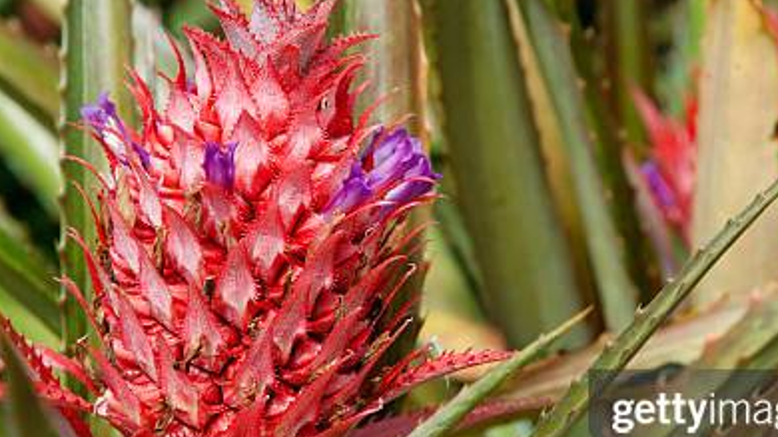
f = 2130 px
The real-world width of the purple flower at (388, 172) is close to 1.6 cm.
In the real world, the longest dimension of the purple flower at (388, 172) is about 2.4 cm.
